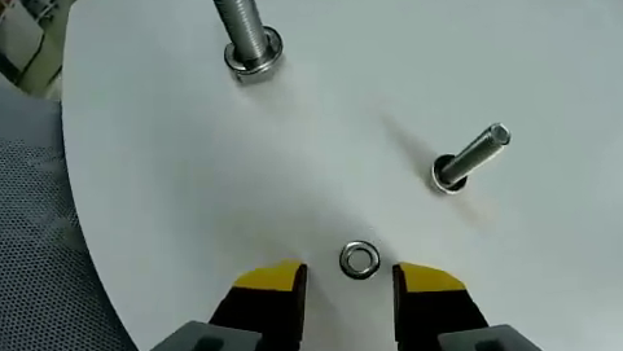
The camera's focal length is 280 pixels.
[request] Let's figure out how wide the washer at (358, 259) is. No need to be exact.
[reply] roughly 2 cm
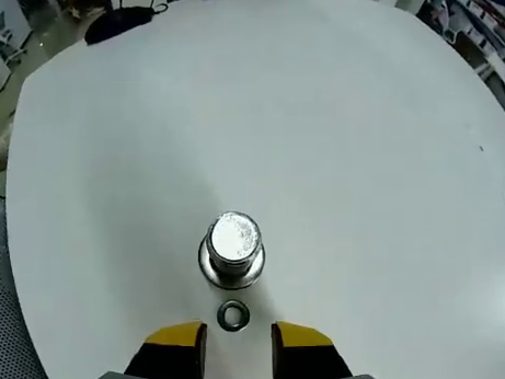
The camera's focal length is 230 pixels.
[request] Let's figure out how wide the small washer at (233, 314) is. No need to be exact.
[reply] roughly 2 cm
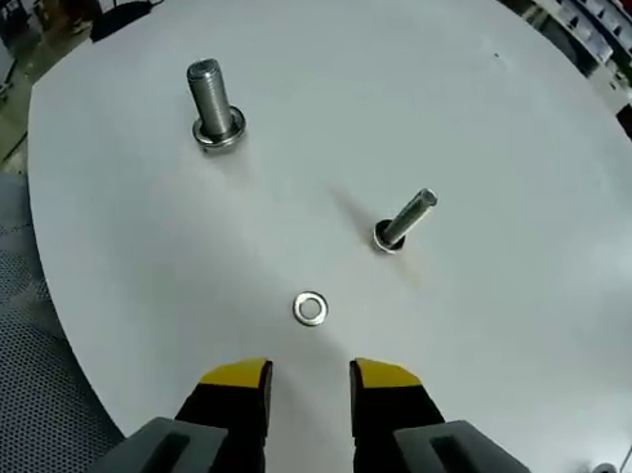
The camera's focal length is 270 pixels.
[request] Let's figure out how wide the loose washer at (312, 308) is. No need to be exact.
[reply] roughly 2 cm
